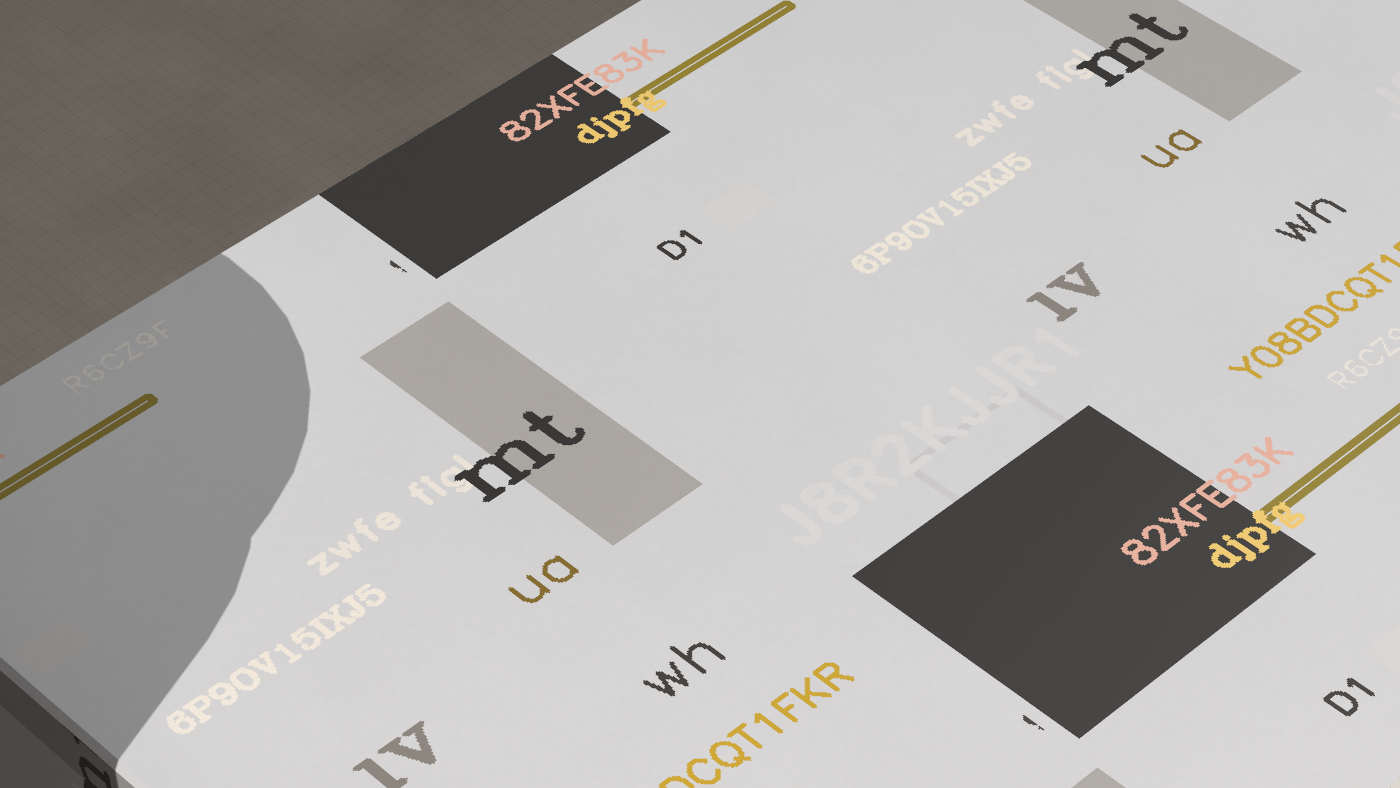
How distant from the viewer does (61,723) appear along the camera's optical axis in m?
0.424

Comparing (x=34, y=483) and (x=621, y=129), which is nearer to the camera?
(x=34, y=483)

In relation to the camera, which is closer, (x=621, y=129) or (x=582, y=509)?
(x=582, y=509)

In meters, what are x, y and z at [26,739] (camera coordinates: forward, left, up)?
(0.435, 0.072, -0.037)

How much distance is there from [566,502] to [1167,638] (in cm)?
6.8

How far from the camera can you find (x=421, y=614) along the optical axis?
0.433m

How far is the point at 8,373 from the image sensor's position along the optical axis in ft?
5.650

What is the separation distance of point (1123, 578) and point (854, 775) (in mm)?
40

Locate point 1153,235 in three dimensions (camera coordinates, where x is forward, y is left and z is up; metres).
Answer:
(0.474, -0.053, 0.019)

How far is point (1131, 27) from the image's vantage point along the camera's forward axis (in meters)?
0.503

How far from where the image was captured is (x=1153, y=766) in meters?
0.414

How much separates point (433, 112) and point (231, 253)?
137.1cm

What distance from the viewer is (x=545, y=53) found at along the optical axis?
6.137ft

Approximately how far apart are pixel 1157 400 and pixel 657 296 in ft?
0.195

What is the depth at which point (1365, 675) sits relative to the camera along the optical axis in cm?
42.3

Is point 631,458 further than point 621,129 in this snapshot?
No

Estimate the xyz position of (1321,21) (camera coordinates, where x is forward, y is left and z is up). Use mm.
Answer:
(503, -77, 46)

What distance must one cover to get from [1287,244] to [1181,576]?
0.184 ft

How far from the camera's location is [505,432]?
453mm

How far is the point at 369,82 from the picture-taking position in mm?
1859

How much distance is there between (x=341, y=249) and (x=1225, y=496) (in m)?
0.109
